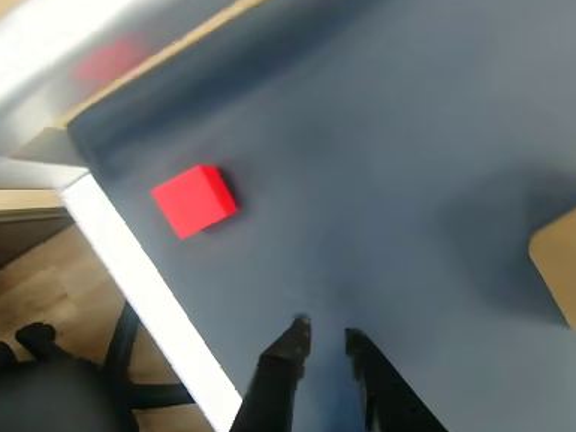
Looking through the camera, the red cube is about 0.19 m away.
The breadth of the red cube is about 0.03 m.
